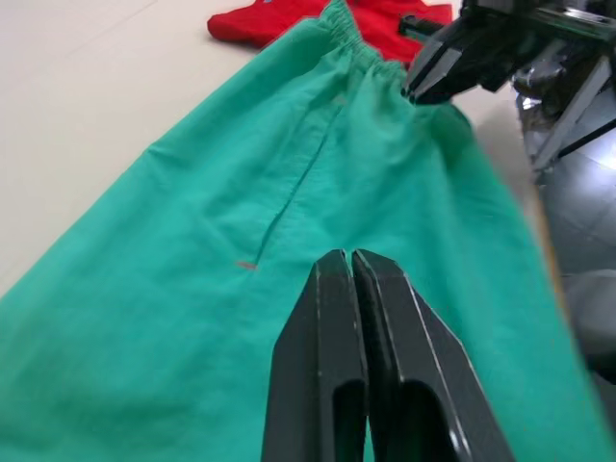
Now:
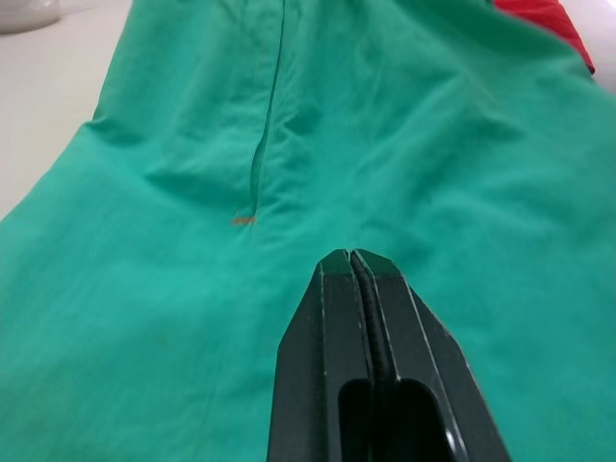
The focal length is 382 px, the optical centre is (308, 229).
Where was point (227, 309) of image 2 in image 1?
[224, 201]
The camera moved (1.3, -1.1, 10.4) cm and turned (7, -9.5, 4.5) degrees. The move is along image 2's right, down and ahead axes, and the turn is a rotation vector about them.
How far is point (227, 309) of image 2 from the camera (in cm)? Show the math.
In image 1: (224, 201)
Lens distortion: small
Without the rotation = (224, 201) rotated by (-7, 9.5, -4.5) degrees = (289, 252)
Shift in x = 289 − 227 = 62 px
Pixels from centre = 289 − 308 = -19 px
Depth = (focal length × move right − pixels from centre × move ahead) ÷ shift = (382 × 1.3 − (-19) × 10.4) ÷ 62 = (496.6 − (-197.6)) ÷ 62 = 694.2 ÷ 62 = 11.2 cm
